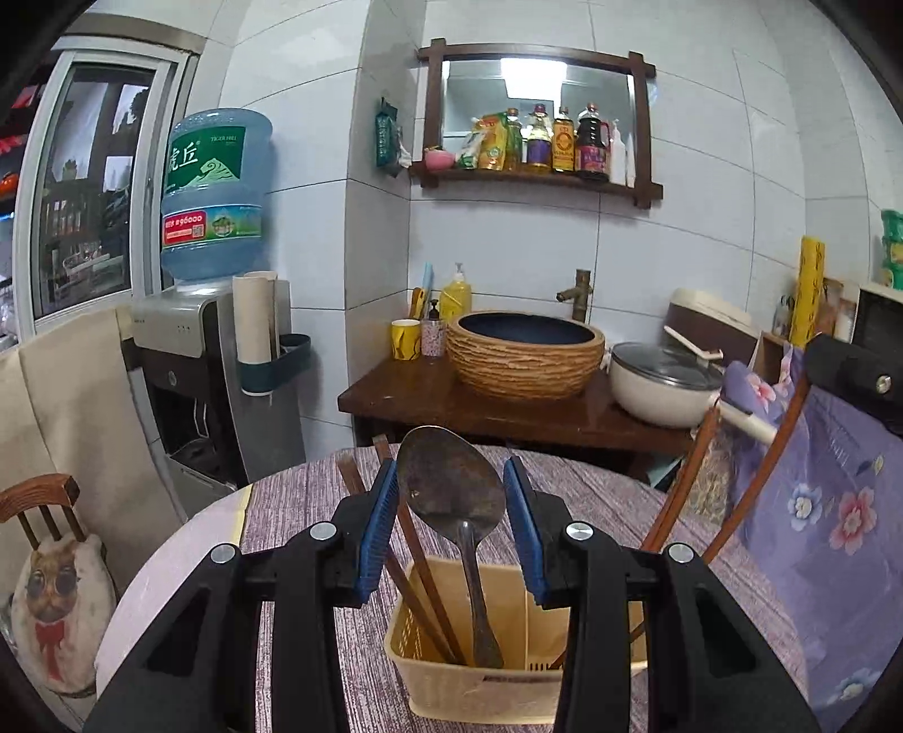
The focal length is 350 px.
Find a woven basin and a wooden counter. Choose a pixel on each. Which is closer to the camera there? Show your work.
Woven basin: pixel (524, 354), depth ≈ 65.4 cm
Wooden counter: pixel (451, 400), depth ≈ 74.7 cm
Compare the depths: 65.4 < 74.7
Answer: woven basin
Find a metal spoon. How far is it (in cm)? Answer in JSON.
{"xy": [451, 490], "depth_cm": 11.8}
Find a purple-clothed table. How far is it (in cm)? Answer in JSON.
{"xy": [593, 507], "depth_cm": 43.2}
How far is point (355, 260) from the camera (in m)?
0.749
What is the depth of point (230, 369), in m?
0.587
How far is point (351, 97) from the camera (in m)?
0.556
